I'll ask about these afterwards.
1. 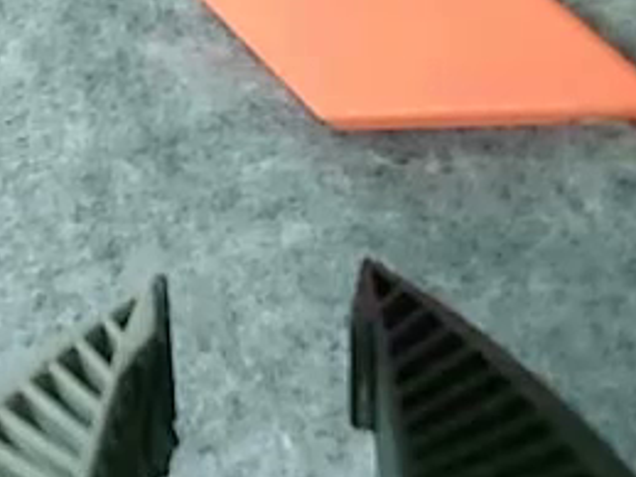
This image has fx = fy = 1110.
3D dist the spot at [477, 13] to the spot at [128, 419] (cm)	7
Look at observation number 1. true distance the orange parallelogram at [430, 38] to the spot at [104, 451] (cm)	8
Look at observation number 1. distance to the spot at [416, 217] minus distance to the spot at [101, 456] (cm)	6
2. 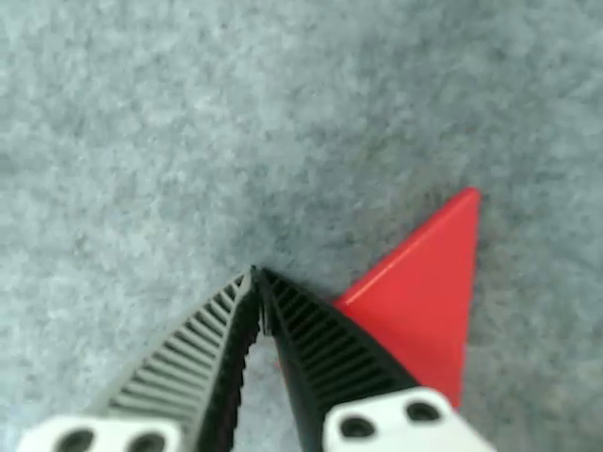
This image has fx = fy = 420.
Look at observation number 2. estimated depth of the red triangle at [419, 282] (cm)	12
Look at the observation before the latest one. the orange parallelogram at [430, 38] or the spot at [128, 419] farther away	orange parallelogram at [430, 38]
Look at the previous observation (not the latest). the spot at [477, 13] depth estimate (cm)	15
